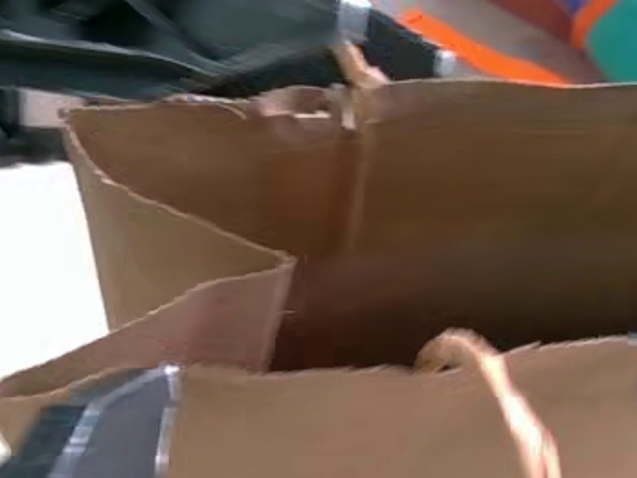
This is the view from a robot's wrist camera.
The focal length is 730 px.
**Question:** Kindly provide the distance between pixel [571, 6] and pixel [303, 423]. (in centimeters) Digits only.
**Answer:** 37.7

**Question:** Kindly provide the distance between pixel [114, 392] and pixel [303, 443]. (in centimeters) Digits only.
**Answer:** 4.8

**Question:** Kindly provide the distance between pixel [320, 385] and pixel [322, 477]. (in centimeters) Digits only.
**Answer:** 2.8

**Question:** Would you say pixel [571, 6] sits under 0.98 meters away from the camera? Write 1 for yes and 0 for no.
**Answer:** 1

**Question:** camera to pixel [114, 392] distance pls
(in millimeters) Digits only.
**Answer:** 84

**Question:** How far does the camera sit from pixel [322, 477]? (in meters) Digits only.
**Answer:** 0.133

